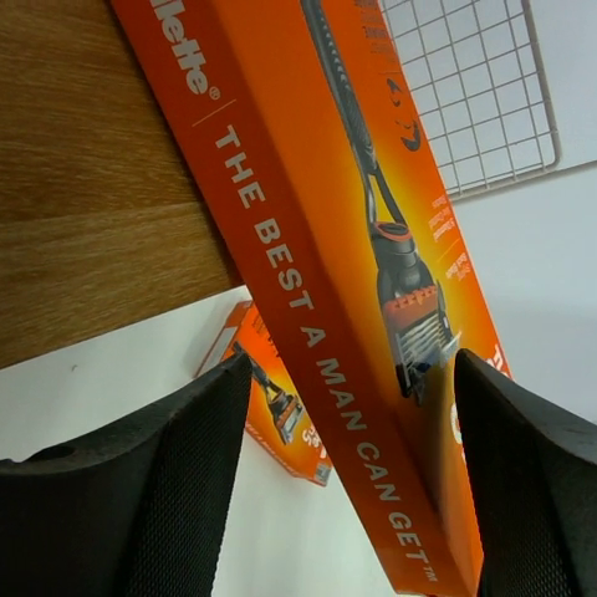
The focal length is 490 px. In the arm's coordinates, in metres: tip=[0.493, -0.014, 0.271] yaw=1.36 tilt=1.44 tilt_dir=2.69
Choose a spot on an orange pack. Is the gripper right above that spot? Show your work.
Orange pack: at (284, 96)
Where the gripper would land: (347, 361)
Gap right in the picture ~ -0.061 m
Gap up in the picture ~ 0.043 m
Picture right, in the arm's axes = (cos(yaw), sin(yaw)) = (cos(1.36), sin(1.36)) = (0.209, 0.978)
Picture up, in the arm's axes = (-sin(yaw), cos(yaw)) = (-0.978, 0.209)
Move = gap right * picture right + gap up * picture up = -0.061 * (0.209, 0.978) + 0.043 * (-0.978, 0.209) = (-0.055, -0.051) m
Goal = tip + move = (0.493, -0.014) + (-0.055, -0.051) = (0.438, -0.065) m
Distance to move = sqrt((-0.055)**2 + (-0.051)**2) = 0.075 m
Lined up (within 0.02 m)? 0.075 >= 0.02, so no
